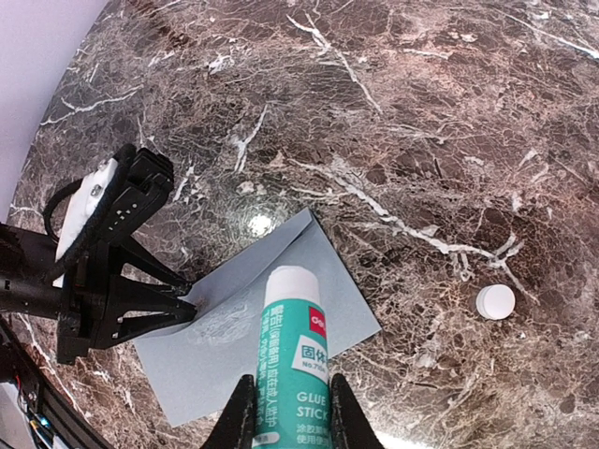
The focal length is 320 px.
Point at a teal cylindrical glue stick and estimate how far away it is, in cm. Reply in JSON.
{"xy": [294, 402], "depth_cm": 7.6}
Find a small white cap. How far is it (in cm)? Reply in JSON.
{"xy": [496, 299], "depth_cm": 17.8}
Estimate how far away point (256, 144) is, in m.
0.282
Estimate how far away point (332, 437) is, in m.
0.072
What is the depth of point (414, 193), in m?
0.231
